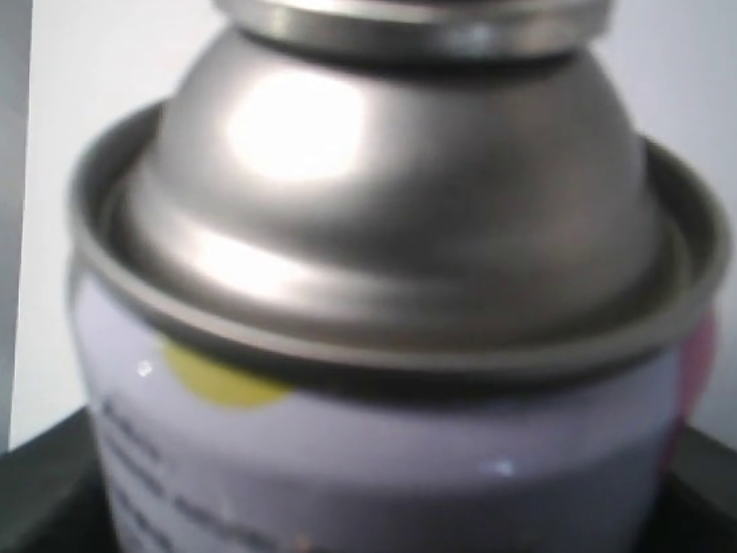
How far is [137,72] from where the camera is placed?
0.274 meters

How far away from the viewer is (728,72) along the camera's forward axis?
0.386ft

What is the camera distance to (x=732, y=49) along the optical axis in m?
0.117

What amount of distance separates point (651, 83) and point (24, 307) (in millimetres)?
386

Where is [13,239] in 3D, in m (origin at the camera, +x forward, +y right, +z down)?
(0.492, -0.266, -0.028)

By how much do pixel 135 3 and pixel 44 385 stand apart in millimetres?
234

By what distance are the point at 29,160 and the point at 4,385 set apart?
238 mm

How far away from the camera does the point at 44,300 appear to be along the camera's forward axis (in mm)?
380

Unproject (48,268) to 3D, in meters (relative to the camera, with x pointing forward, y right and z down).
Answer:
(0.369, -0.180, -0.005)

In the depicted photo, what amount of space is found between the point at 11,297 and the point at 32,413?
138 mm

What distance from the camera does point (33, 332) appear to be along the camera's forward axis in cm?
39.5

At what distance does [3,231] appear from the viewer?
0.485 meters

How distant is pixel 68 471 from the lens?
0.072 m

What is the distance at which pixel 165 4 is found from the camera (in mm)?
252

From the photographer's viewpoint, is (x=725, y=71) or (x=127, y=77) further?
(x=127, y=77)

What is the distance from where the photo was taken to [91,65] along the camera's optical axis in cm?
30.5

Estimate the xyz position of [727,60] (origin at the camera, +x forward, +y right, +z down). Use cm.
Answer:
(11.8, 6.4, -3.9)

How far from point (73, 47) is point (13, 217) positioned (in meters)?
0.219
